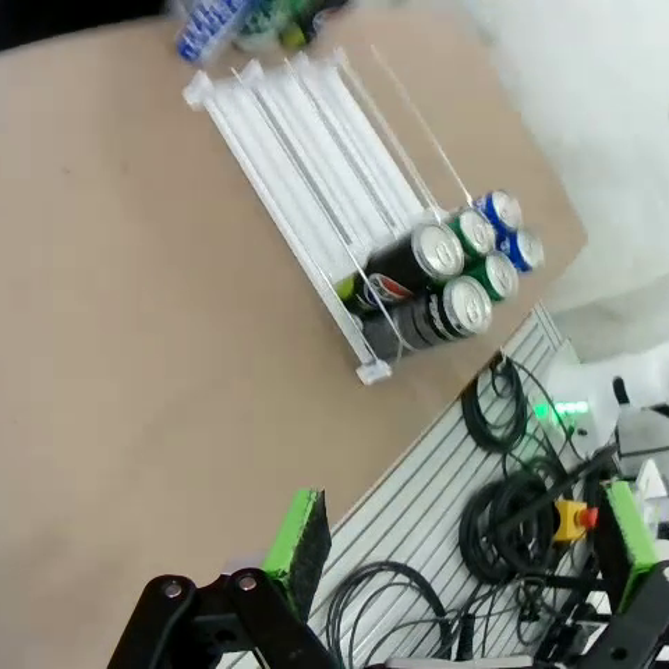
Tell me how wide the black can at 425,257 is.
(1) 0.051 metres
(2) 0.085 metres
(3) 0.031 metres
1
between the rack at 296,121 and the black can at 425,257 which is further from camera
(1) the rack
(2) the black can
1
What depth does the camera see the blue can at 521,247 at?
(1) 0.363 metres
(2) 0.541 metres
2
